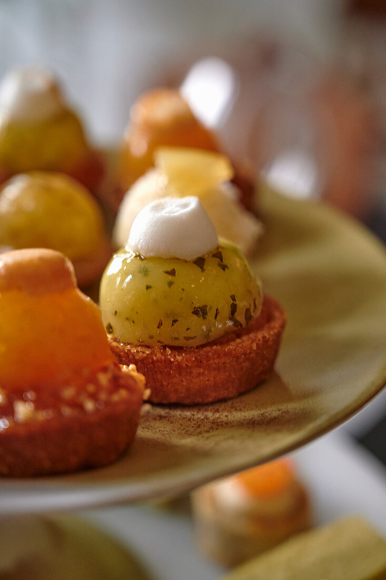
### Distance of the crumbly pastry crust near 210,363 from camera < 10 cm? (Y/N)
N

### Guess how far the pale fruit wedge garnish is from the lens. Roughly is fine.
The camera is separated from the pale fruit wedge garnish by 30 cm.

### depth from camera for the blurred background pastry near 193,183
Roughly is fine.
Relative to the camera, the blurred background pastry near 193,183 sits at a depth of 30 cm.

### how far apart the pale fruit wedge garnish near 192,170 and the white marshmallow near 173,229
Roughly is fine.
The straight-line distance between the pale fruit wedge garnish near 192,170 and the white marshmallow near 173,229 is 8 cm.

### I wonder if the white marshmallow near 173,229 is further away from the camera than the surface at 325,278. (Y/N)
N

### what depth is the surface at 79,137 at
Roughly is fine.
Measured from the camera, the surface at 79,137 is 37 cm away.

### what is distance between the blurred background pastry near 193,183 and the surface at 79,137
Roughly is fine.
A string stretched from the blurred background pastry near 193,183 to the surface at 79,137 would measure 8 cm.

